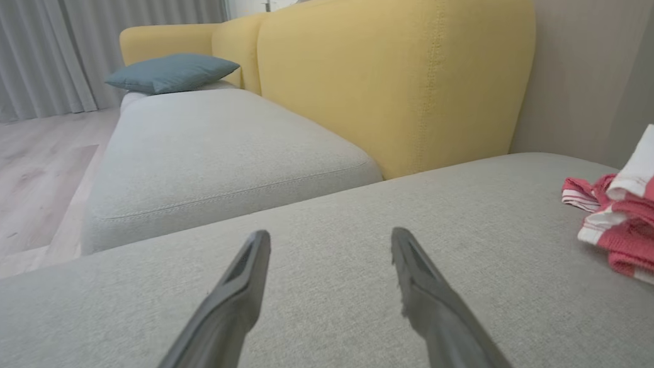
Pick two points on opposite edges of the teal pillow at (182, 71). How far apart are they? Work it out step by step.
Real size: about 65.6 cm
Opposite edges: (105, 80), (238, 66)
Size in the image = sqrt((238 - 105)^2 + (80 - 66)^2) = 134 px
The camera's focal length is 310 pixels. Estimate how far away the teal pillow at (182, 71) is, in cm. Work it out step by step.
Distance from the camera = focal length * real size / size in the image = 310 * 65.6 / 134 = 151.8 cm
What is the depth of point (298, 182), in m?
0.56
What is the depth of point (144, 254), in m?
0.31
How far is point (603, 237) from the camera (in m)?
0.26
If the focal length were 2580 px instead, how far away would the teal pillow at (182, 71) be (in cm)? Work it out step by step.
Distance from the camera = focal length * real size / size in the image = 2580 * 65.6 / 134 = 1263.0 cm
